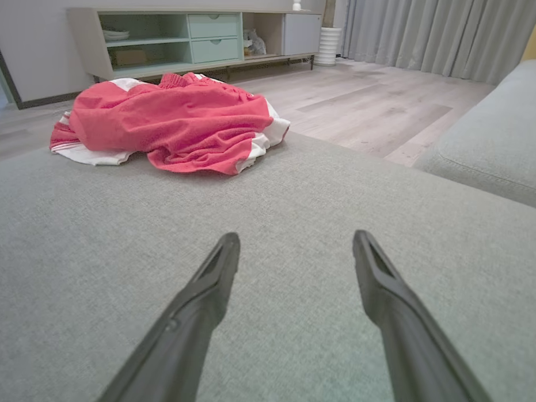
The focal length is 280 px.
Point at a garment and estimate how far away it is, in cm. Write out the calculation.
Position in the image: (202, 126)
Opposite edges: (70, 111), (285, 132)
Size in the image = √((285 - 70)² + (132 - 111)²) = 216 px
Physical size ≈ 25.3 cm
Depth = focal length · physical size / size in the image = 280 · 25.3 / 216 = 32.8 cm
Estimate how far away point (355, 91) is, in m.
2.241
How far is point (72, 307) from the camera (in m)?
0.179
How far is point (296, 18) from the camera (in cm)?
241.2
